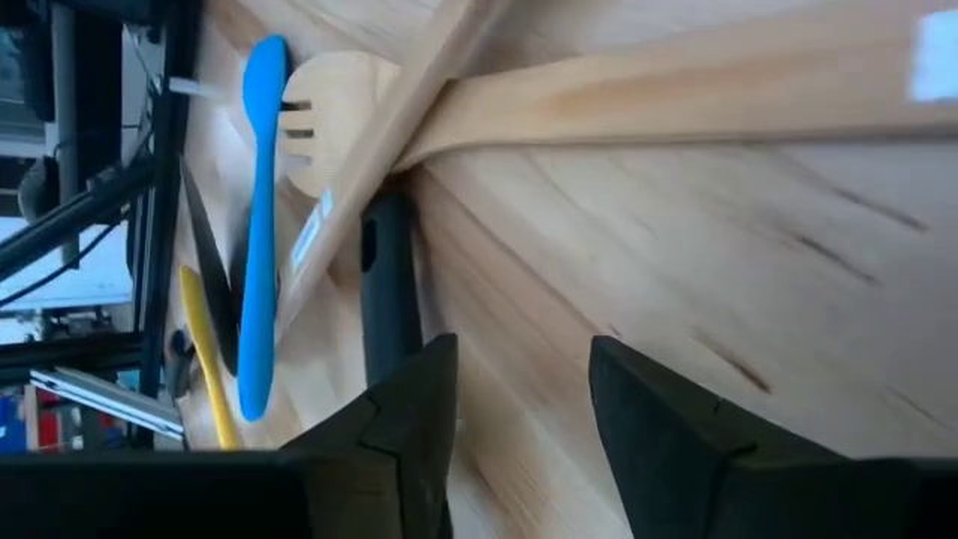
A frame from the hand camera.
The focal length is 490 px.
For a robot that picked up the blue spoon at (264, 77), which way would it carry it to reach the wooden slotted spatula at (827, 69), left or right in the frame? right
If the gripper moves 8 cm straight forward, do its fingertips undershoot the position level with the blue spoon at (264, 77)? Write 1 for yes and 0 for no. 1
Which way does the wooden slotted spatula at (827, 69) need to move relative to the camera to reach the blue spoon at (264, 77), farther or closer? farther
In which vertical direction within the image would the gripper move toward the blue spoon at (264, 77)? up
